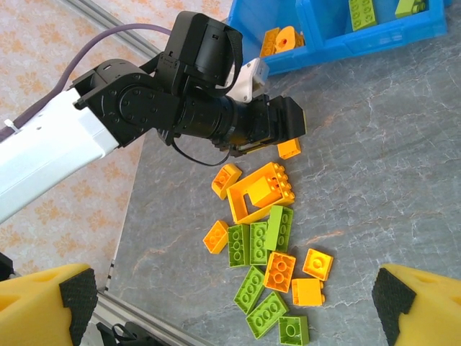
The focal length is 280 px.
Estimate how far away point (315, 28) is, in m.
0.391
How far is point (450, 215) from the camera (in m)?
0.299
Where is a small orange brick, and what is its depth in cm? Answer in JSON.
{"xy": [318, 264], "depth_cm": 36.5}
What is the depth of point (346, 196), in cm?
37.7
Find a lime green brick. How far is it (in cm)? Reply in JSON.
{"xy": [364, 14], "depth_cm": 41.4}
